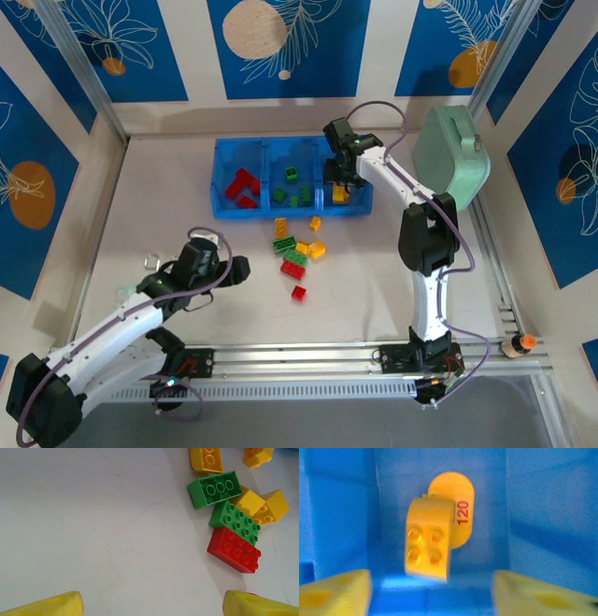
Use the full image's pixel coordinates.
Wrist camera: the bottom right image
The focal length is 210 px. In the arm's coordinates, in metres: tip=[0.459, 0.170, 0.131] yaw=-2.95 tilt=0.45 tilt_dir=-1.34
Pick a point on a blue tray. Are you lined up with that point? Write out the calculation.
Blue tray: at (535, 486)
Spot straight below the gripper: (433, 554)
Gap right in the image ≈ 0.072 m
Gap up in the image ≈ 0.048 m
Image right, in the arm's axes = (cos(yaw), sin(yaw)) = (cos(-2.95), sin(-2.95)) = (-0.982, -0.190)
Image up, in the arm's axes = (-sin(yaw), cos(yaw)) = (0.190, -0.982)
Move = gap right × image right + gap up × image up = 0.072 × (-0.982, -0.190) + 0.048 × (0.190, -0.982) = (-0.062, -0.061) m
New position = tip + move = (0.459, 0.170) + (-0.062, -0.061) = (0.397, 0.109) m
Length of the move = √((-0.062)² + (-0.061)²) = 0.087 m
Lined up (within 0.02 m)? 0.087 ≥ 0.02, so no
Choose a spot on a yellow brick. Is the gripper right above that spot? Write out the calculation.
Yellow brick: at (427, 537)
Spot straight below the gripper: (433, 554)
Gap right in the image ≈ -0.004 m
Gap up in the image ≈ 0.011 m
Image right, in the arm's axes = (cos(yaw), sin(yaw)) = (cos(-2.95), sin(-2.95)) = (-0.982, -0.190)
Image up, in the arm's axes = (-sin(yaw), cos(yaw)) = (0.190, -0.982)
Move = gap right × image right + gap up × image up = -0.004 × (-0.982, -0.190) + 0.011 × (0.190, -0.982) = (0.006, -0.010) m
New position = tip + move = (0.459, 0.170) + (0.006, -0.010) = (0.465, 0.160) m
Length of the move = √(0.006² + (-0.010)²) = 0.012 m
Lined up (within 0.02 m)? 0.012 < 0.02, so yes
